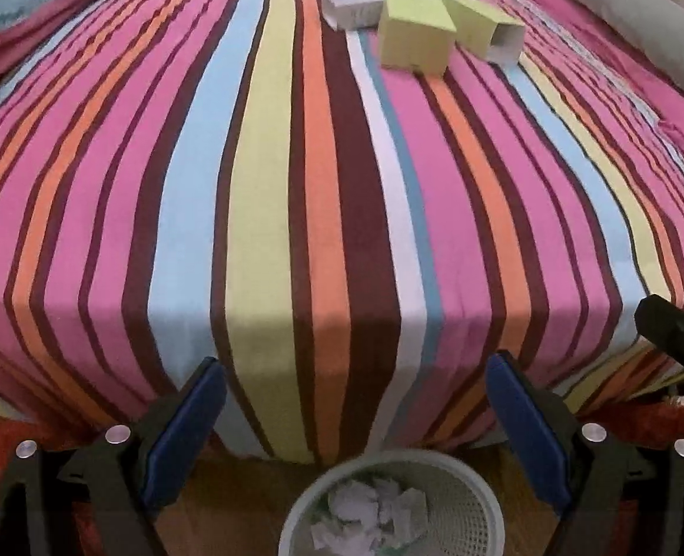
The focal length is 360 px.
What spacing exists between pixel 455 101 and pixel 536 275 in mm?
152

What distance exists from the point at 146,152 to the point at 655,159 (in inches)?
18.95

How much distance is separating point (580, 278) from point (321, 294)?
153 mm

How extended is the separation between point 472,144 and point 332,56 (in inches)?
5.55

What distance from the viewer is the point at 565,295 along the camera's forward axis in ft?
0.58

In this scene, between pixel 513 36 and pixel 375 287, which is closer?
pixel 375 287

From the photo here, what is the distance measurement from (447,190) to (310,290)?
0.10 metres

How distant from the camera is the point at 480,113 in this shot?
0.792 ft

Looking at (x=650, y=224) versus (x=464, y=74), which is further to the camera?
(x=464, y=74)

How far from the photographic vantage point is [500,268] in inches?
7.02

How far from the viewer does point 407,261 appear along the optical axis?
0.570ft

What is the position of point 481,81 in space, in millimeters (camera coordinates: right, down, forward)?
(123, -175, 272)

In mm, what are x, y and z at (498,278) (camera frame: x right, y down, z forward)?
(81, 0, 176)

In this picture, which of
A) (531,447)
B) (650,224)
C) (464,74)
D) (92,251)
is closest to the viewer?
(531,447)

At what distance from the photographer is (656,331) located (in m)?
0.11

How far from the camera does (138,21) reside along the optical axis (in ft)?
0.95

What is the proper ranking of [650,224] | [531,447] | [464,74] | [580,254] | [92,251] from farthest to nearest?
[464,74] > [650,224] > [580,254] > [92,251] > [531,447]

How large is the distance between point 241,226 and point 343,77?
0.500 feet

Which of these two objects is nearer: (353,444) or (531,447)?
(531,447)

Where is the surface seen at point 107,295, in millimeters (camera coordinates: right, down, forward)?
(-114, 9, 150)

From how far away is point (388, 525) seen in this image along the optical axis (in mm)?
460

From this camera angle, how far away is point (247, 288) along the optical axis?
160 mm

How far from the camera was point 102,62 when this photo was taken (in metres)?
0.24
